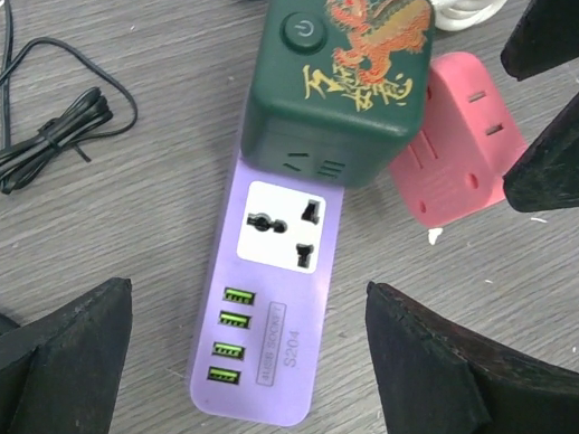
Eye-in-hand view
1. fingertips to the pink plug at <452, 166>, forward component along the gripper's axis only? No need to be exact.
It's 5 cm.
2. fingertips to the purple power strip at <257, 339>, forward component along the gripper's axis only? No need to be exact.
It's 1 cm.
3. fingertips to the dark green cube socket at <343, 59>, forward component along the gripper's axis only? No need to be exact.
It's 6 cm.
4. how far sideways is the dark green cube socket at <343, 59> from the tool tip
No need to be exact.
From here, 3 cm right.
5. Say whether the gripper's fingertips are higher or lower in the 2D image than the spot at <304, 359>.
In the 2D image, the gripper's fingertips appear higher than the spot at <304, 359>.
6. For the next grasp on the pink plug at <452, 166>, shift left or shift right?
Hmm, right.
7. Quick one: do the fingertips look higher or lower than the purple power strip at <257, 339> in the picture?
The fingertips are higher in the picture.
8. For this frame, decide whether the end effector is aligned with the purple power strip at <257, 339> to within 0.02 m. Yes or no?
no
